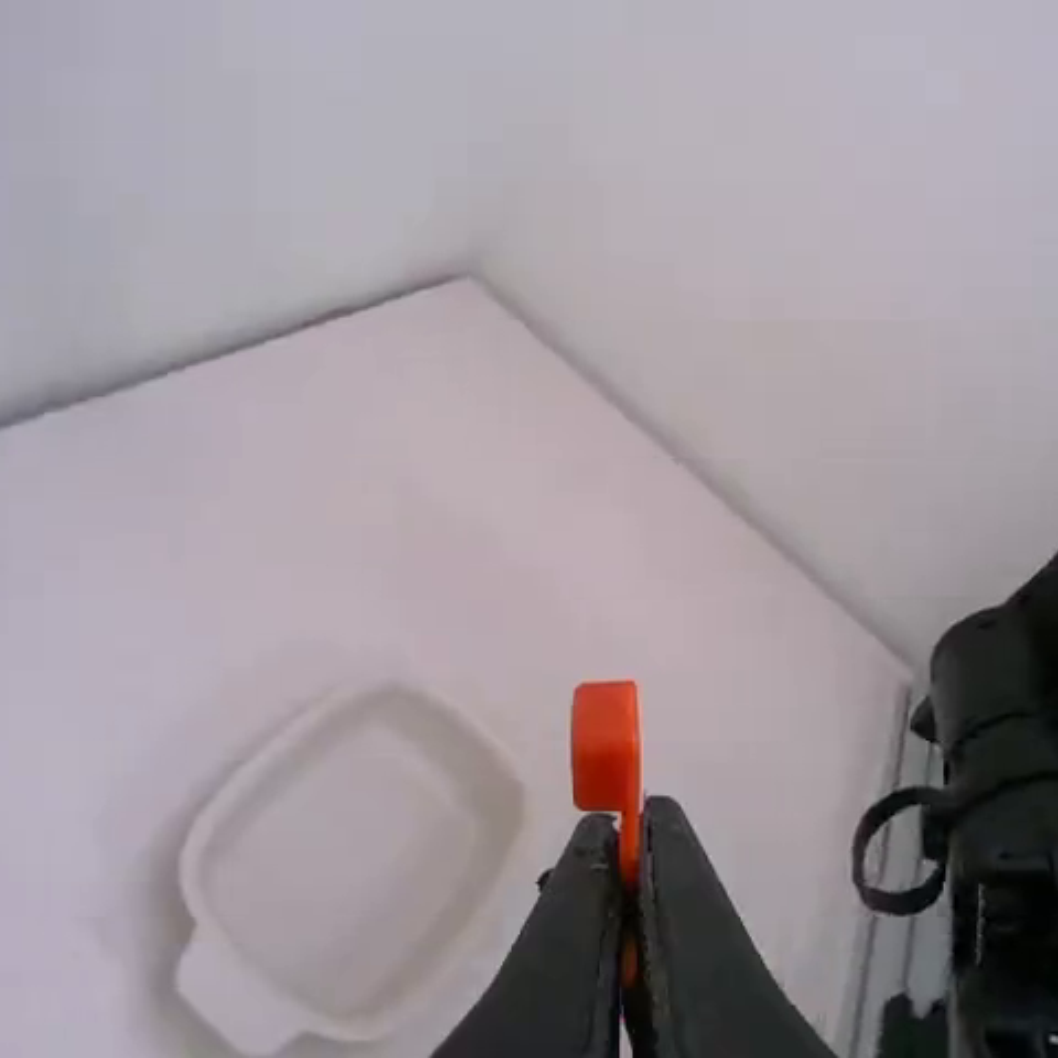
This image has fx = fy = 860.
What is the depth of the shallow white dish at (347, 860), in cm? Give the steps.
Real size ≈ 15.0 cm
Opposite edges: (229, 779), (447, 968)
Apparent size = √((447 - 229)² + (968 - 779)²) = 289 px
Distance = focal length × real size / apparent size = 860 × 15.0 / 289 = 44.6 cm
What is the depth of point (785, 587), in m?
0.951
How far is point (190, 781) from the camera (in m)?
0.451
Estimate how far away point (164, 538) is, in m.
0.536
